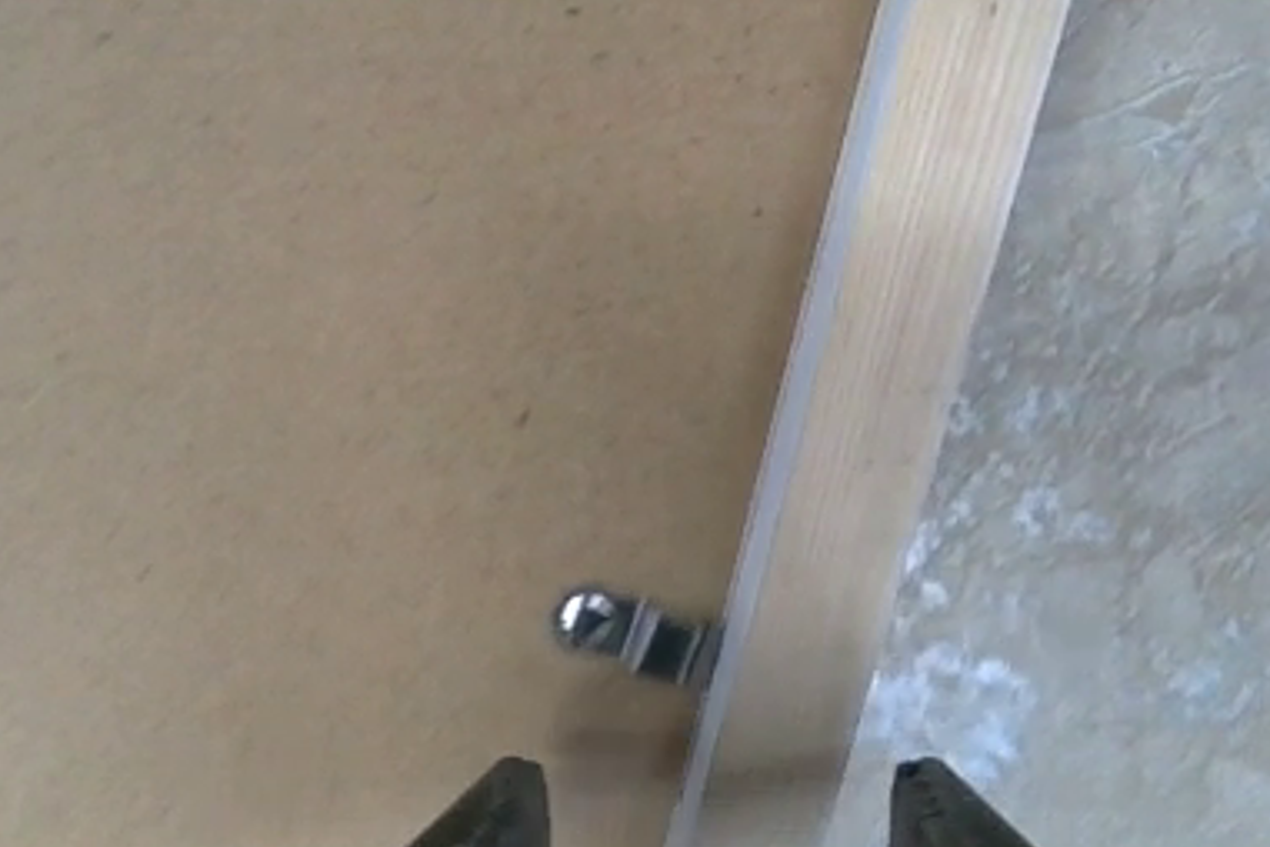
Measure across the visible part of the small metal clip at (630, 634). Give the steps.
True span ~ 1.9 cm
Edge pixels: (554, 611), (713, 659)
Span in pixels = sqrt((713 - 554)**2 + (659 - 611)**2) = 166 px
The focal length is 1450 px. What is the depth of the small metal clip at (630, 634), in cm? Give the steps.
Distance from the camera = focal length * true span / span in pixels = 1450 * 1.9 / 166 = 16.6 cm
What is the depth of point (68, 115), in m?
0.13
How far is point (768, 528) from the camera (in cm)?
15.6
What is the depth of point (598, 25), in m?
0.14
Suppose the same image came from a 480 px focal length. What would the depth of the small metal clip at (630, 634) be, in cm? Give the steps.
Distance from the camera = focal length * true span / span in pixels = 480 * 1.9 / 166 = 5.5 cm
